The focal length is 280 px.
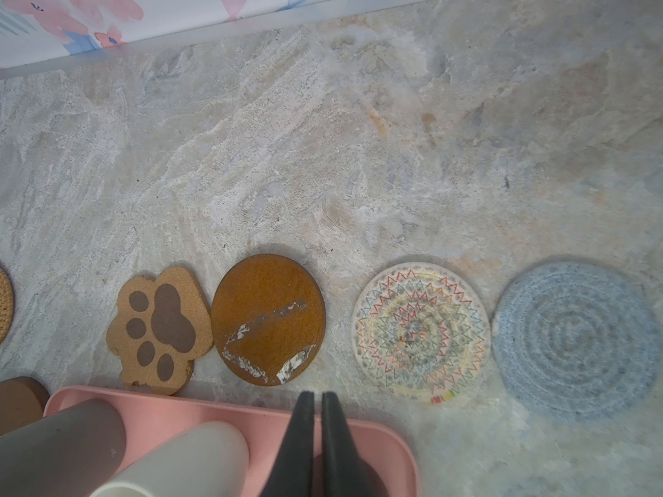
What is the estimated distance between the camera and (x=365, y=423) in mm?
229

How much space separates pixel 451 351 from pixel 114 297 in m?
0.34

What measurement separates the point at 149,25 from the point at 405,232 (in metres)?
0.35

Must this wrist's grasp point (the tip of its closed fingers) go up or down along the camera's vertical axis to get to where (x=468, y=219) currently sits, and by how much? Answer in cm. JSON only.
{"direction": "up", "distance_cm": 7.3}

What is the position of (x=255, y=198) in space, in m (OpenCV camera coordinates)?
(-0.077, -0.047, 0.277)

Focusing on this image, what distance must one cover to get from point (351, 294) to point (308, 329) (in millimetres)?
48

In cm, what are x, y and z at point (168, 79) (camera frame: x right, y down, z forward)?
(-18.6, -18.0, 31.1)

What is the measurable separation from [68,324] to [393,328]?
358 millimetres

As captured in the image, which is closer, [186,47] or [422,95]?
[422,95]

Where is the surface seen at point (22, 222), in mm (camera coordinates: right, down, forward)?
(-384, -30, 331)

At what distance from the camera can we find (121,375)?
283 millimetres

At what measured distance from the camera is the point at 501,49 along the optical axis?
0.24 metres

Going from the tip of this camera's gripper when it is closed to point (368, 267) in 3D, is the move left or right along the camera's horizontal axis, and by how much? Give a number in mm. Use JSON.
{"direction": "right", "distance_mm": 35}

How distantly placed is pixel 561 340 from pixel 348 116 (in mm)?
244

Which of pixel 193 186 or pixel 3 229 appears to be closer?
pixel 193 186

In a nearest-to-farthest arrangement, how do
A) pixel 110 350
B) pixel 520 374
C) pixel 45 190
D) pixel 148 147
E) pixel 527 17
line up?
pixel 520 374, pixel 527 17, pixel 110 350, pixel 148 147, pixel 45 190

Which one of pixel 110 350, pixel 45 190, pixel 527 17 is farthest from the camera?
pixel 45 190

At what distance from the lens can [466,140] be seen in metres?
0.24

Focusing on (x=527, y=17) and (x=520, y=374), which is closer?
(x=520, y=374)

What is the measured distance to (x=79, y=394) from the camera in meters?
0.29

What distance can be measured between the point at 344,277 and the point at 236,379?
0.459 ft

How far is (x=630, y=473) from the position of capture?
20.4cm

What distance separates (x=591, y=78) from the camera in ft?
0.75

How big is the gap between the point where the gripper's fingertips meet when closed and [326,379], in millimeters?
164

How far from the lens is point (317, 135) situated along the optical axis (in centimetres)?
26.9

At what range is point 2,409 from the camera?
0.30 m

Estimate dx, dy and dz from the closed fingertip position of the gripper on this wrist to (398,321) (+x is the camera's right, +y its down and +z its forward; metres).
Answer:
(0.059, 0.007, 0.144)
